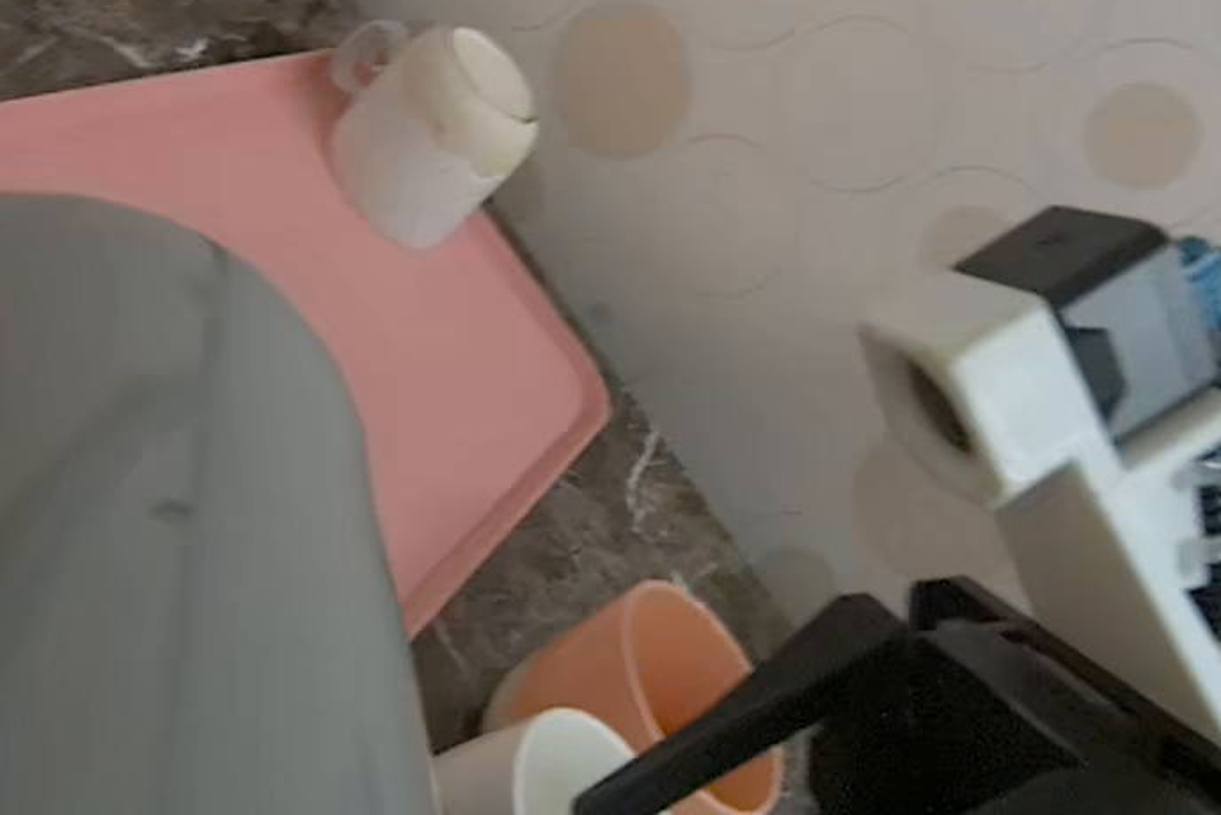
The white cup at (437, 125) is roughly 113 mm across.
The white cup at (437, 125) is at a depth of 634 mm.
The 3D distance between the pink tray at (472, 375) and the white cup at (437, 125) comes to 128 mm.
